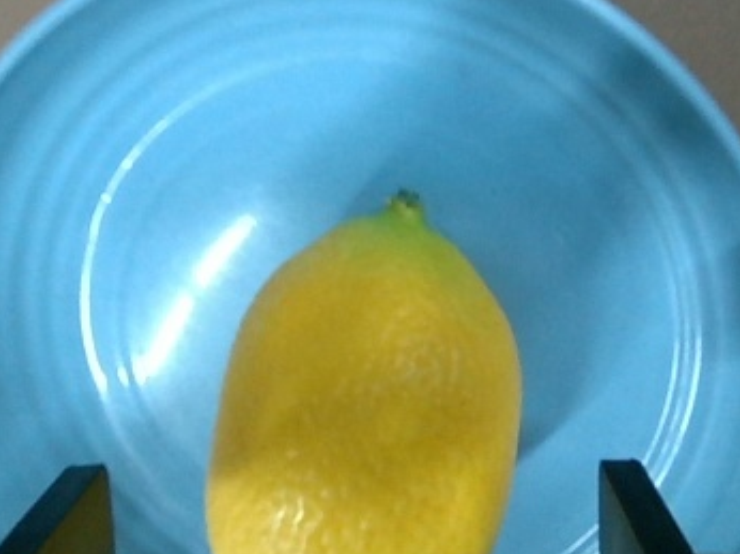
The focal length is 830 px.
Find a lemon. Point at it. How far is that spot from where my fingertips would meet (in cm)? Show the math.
Where the fingertips would meet: at (357, 473), depth ≈ 16.4 cm
Lemon: at (366, 433), depth ≈ 13.9 cm
Forward = object depth - fingertip depth = 13.9 - 16.4 = -2.5 cm
Right of the fingertips ≈ 0.3 cm
Down from the fingertips ≈ -1.6 cm
Straight-line distance = √(forward² + right² + down²) = √((-2.5)² + 0.3² + (-1.6)²) = 3.0 cm
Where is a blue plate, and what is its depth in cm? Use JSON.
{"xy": [20, 214], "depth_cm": 18.7}
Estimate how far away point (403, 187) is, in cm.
18.5
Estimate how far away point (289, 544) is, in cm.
13.8
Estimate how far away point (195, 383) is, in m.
0.202
